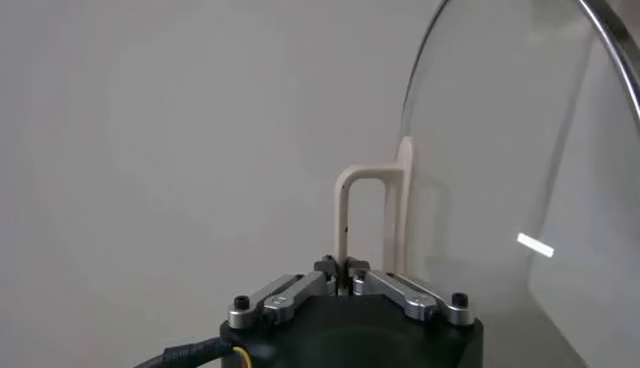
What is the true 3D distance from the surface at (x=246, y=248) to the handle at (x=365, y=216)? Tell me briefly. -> Around 10 inches, point to point.
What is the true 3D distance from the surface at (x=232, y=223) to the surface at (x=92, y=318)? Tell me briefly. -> Around 18 inches, point to point.
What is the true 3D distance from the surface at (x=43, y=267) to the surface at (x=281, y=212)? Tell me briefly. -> Around 23 inches, point to point.
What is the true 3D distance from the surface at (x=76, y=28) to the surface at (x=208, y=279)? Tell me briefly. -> Around 21 inches, point to point.
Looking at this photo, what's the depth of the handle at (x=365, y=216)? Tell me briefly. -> Looks like 24 inches.
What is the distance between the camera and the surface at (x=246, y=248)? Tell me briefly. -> 26 inches, roughly.
